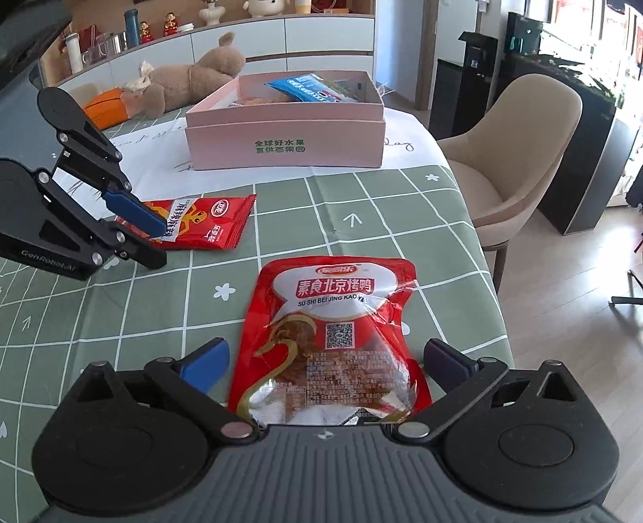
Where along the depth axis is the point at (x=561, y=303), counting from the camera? 111.4 cm
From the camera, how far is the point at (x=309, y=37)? 106.0 cm
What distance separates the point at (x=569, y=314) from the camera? 106.8 cm
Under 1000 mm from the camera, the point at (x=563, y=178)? no
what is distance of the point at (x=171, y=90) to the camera 45.0 cm
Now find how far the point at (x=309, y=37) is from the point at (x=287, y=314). 142.0 cm
